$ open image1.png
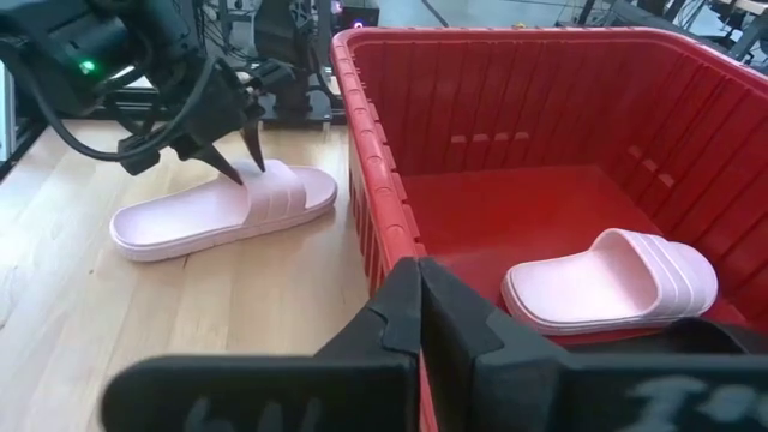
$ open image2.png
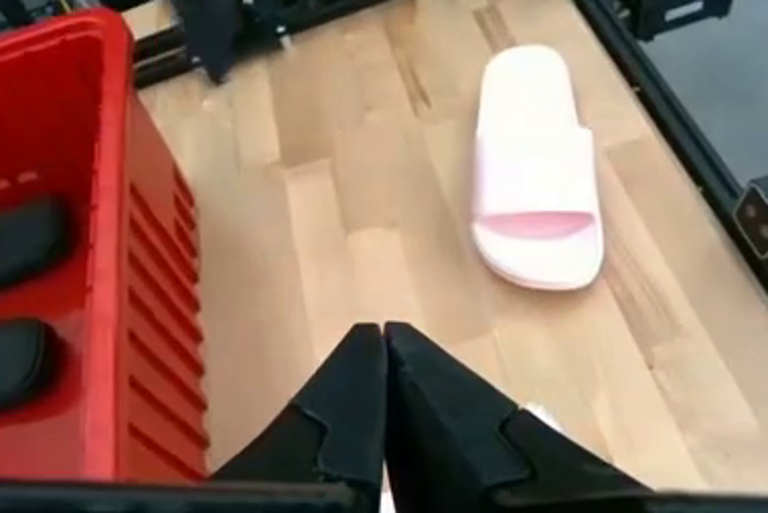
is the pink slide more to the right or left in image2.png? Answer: Right
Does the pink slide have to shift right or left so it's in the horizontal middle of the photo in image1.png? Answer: Right
